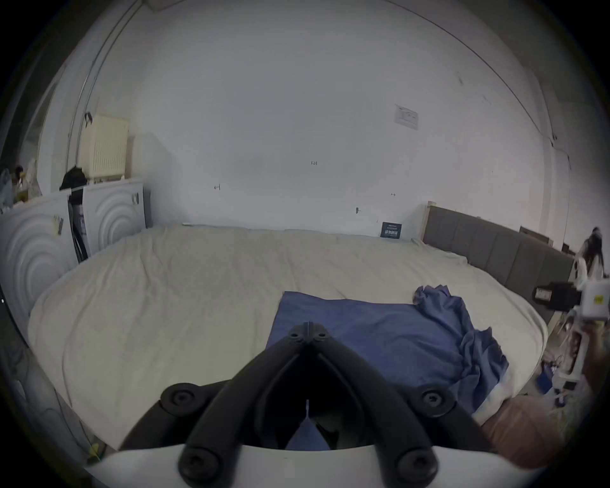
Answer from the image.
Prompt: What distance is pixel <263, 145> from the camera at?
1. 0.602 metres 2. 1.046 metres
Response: 2

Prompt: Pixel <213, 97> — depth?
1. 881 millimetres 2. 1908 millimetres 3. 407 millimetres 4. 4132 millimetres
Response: 1

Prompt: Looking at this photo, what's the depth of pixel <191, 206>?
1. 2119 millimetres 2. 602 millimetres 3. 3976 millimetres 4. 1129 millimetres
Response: 4

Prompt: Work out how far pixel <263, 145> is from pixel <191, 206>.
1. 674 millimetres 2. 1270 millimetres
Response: 1

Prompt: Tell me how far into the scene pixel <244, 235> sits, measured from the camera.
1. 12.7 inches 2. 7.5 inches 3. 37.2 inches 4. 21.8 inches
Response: 3

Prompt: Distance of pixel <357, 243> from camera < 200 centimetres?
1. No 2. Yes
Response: 2

